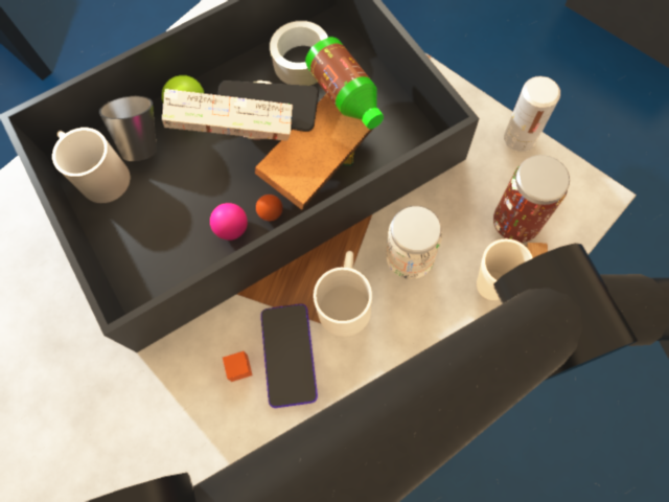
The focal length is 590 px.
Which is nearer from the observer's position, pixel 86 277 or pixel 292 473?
pixel 292 473

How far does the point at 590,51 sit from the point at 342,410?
83.63 inches

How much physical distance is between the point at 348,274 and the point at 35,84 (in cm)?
178.2

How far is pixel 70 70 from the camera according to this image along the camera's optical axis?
2.120 meters

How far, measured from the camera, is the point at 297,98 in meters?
0.924

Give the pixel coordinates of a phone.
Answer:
[289,356]

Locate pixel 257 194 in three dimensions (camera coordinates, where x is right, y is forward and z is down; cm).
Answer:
(-12.5, 96.1, -9.3)

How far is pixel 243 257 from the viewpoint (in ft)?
2.646

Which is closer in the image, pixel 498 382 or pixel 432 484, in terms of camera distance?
pixel 498 382

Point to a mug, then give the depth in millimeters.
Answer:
[343,299], 891 millimeters

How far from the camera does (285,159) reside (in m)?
0.894

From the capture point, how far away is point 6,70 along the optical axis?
83.96 inches

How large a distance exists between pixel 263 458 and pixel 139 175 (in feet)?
2.716

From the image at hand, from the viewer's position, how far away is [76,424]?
0.849m

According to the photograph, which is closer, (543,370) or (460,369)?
(460,369)

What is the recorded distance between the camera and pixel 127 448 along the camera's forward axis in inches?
32.84

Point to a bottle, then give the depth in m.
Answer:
(344, 82), 0.877 m

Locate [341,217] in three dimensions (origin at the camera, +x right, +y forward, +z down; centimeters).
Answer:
(1.0, 87.9, -5.1)

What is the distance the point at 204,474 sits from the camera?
0.817 m

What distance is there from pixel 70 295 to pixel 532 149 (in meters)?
0.774
